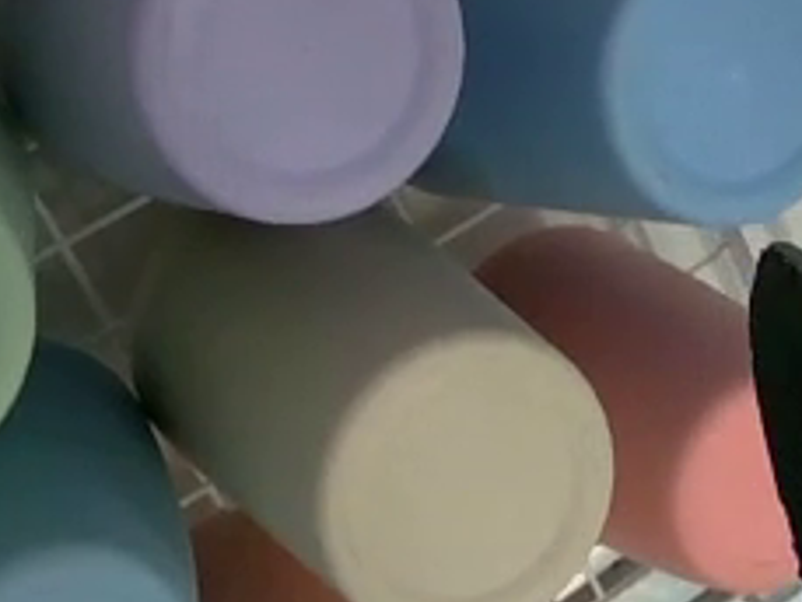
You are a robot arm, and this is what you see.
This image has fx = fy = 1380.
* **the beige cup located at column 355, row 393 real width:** 6 cm.
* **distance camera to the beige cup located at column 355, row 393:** 25 cm.
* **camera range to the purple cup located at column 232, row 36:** 23 cm.
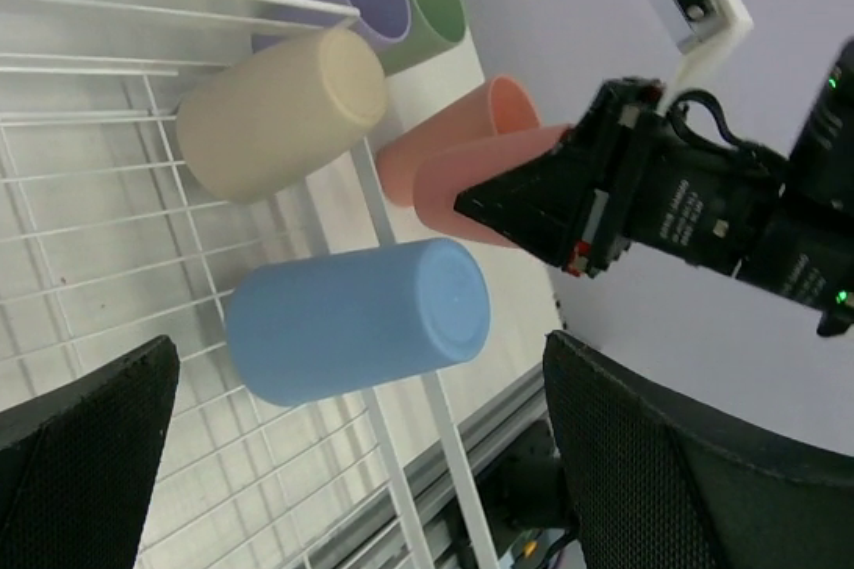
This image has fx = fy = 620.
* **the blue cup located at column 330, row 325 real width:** 7 cm.
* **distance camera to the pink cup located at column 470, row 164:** 39 cm.
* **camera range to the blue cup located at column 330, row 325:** 30 cm.
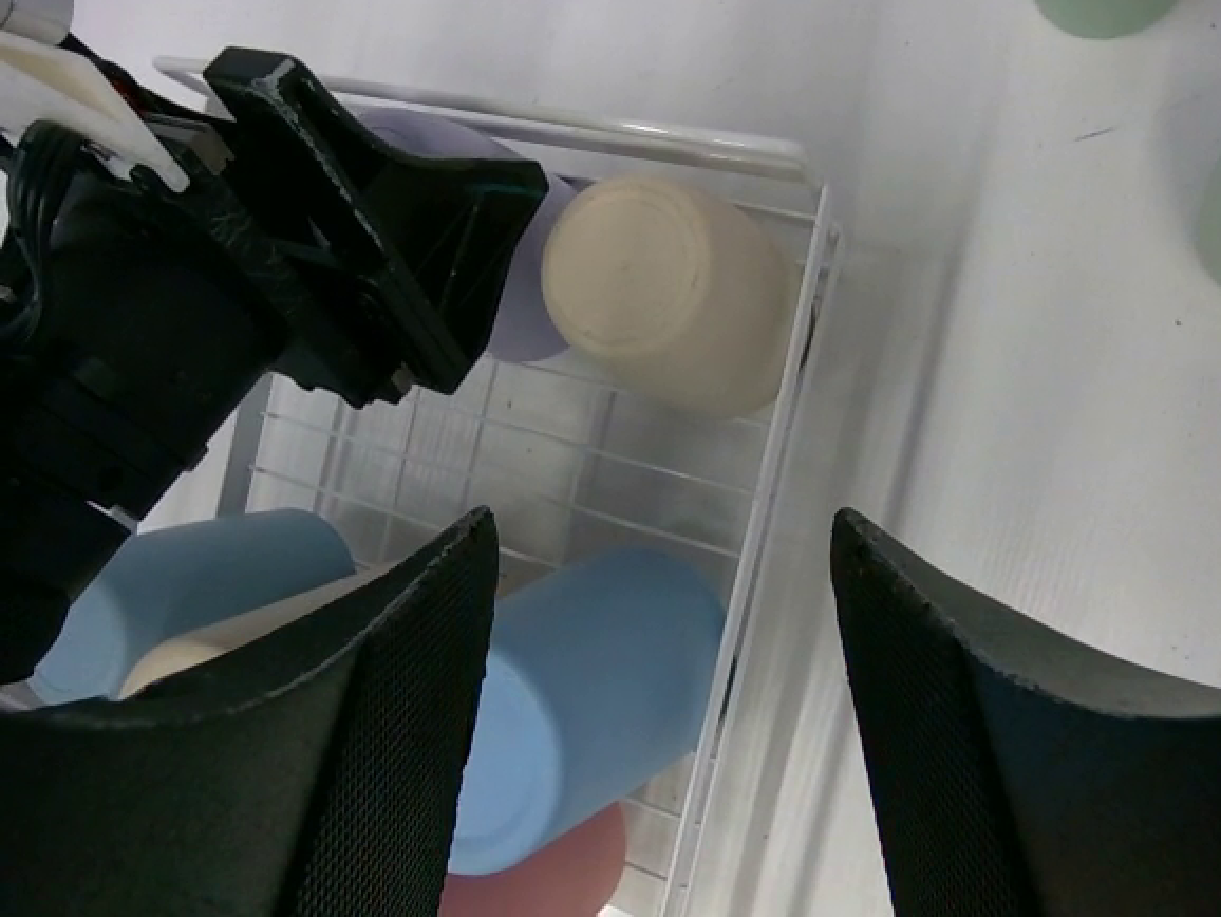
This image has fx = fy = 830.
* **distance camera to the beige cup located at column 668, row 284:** 22 cm.
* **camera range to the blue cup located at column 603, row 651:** 22 cm.
